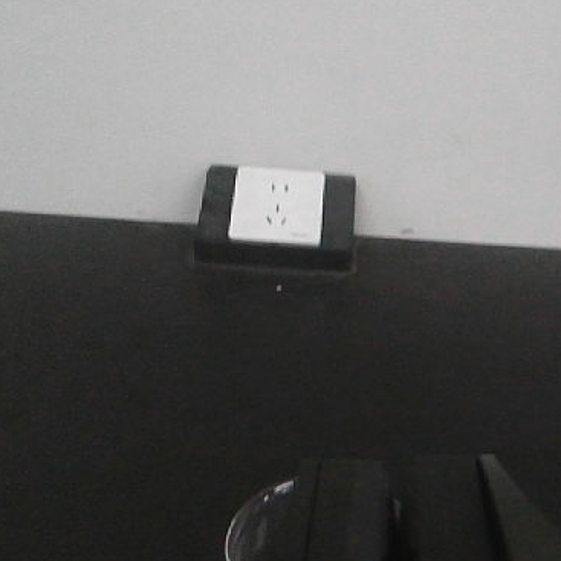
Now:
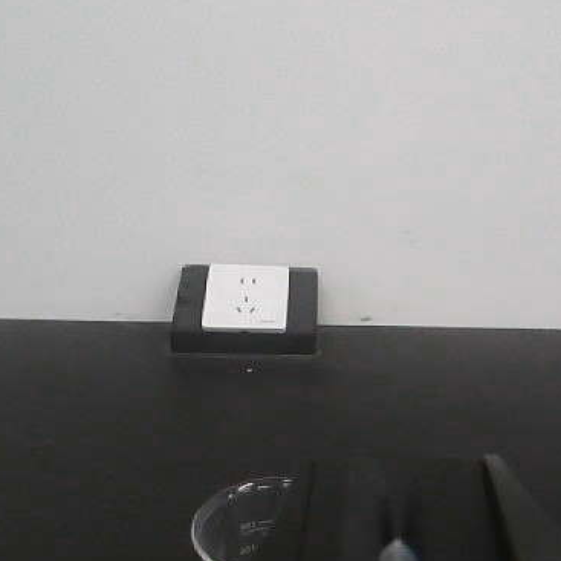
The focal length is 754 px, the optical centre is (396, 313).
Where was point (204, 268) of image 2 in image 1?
[231, 170]
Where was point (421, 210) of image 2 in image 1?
[475, 113]
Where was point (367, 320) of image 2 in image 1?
[409, 232]
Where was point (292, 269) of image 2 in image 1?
[328, 175]
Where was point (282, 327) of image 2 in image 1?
[315, 242]
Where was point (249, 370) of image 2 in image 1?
[279, 288]
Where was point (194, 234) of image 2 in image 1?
[221, 130]
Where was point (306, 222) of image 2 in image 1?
[345, 121]
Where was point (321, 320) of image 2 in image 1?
[359, 231]
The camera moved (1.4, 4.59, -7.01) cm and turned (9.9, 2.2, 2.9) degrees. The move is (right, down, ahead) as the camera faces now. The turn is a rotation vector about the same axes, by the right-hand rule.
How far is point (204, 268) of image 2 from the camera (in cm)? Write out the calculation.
Same point in image 1: (231, 170)
Lens distortion: small
With the camera's turn undone = (231, 170) rotated by (-9.9, -2.2, -2.9) degrees = (200, 310)
Disparity in y = 310 - 268 = 42 px
Pixels from centre = 310 - 313 = -3 px
Depth = (focal length * move down - pixels from centre * move ahead) / disparity = (754 * 4.59 - (-3) * (-7.01)) / 42 = (3460.86 - 21.03) / 42 = 3439.83 / 42 = 81.9 cm
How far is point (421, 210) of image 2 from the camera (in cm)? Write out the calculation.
Same point in image 1: (475, 113)
Lens distortion: small
With the camera's turn undone = (475, 113) rotated by (-9.9, -2.2, -2.9) degrees = (437, 245)
Disparity in y = 245 - 210 = 35 px
Pixels from centre = 245 - 313 = -68 px
Depth = (focal length * move down - pixels from centre * move ahead) / disparity = (754 * 4.59 - (-68) * (-7.01)) / 35 = (3460.86 - 476.68) / 35 = 2984.18 / 35 = 85.3 cm
